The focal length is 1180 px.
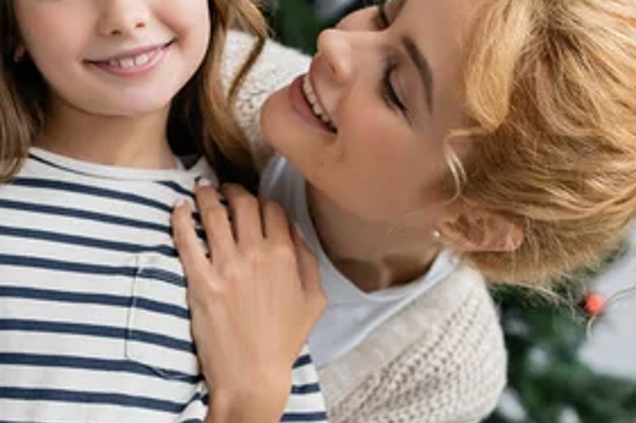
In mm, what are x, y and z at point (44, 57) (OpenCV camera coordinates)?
(-228, -128, 980)

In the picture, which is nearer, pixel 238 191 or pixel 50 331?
pixel 50 331

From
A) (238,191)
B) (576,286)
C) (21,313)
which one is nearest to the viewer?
(21,313)

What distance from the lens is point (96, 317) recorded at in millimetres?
993

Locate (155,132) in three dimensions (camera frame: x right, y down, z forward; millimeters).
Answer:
(-153, -74, 1104)

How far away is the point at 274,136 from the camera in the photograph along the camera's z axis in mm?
1101

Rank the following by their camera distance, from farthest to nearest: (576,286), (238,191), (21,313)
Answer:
(576,286), (238,191), (21,313)

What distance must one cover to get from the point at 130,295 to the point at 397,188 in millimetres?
260

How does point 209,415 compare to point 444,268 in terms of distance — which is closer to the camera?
point 209,415

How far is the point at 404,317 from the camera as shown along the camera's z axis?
1.26 metres

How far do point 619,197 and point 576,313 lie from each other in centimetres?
31

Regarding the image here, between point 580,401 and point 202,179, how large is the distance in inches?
30.0

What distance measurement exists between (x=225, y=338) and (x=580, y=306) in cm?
56

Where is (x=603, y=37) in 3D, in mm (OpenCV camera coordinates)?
(240, -147, 1010)

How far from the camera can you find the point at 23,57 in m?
1.08

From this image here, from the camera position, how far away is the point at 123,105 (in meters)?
0.99

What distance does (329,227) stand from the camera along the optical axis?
1228mm

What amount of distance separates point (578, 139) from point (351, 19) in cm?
28

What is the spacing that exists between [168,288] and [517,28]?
376 millimetres

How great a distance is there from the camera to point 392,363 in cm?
126

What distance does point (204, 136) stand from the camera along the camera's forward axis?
1.19 m

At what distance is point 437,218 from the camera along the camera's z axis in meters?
1.11
